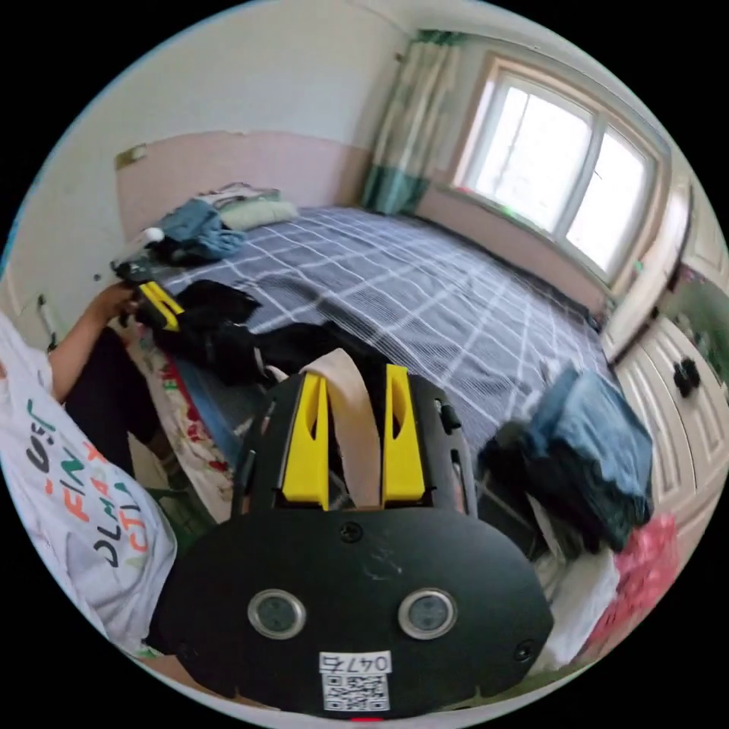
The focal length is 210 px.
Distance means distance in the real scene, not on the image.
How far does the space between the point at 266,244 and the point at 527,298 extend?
1.507 metres

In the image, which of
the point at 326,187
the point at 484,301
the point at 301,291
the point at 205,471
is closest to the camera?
the point at 205,471

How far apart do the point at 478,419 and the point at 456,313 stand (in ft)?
1.411

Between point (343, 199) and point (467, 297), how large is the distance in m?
1.549

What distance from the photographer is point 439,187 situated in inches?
56.09

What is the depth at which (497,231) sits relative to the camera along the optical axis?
136.3cm

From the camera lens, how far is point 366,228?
1.165 m

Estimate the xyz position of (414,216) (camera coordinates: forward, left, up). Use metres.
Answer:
(1.694, -0.461, 1.431)

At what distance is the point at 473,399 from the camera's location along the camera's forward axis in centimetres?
48.0

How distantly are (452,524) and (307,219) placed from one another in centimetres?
146.9

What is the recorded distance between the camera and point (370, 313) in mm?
599

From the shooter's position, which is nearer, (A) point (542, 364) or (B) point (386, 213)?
(A) point (542, 364)

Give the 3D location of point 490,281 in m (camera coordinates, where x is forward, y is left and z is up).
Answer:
(1.071, -0.729, 0.504)

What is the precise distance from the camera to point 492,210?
4.227 feet

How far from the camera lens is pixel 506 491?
33.3cm

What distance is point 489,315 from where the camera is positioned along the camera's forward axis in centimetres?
78.9

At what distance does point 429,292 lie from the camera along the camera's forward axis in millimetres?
773

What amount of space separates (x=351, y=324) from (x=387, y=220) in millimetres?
1398

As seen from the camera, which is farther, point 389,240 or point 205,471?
point 389,240

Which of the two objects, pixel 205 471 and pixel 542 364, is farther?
pixel 542 364

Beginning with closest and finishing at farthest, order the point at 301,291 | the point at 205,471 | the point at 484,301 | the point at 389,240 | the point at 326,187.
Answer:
the point at 205,471
the point at 301,291
the point at 484,301
the point at 389,240
the point at 326,187

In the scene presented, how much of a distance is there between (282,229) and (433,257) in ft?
2.690

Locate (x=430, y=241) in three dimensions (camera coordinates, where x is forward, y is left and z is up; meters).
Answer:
(1.299, -0.446, 0.880)
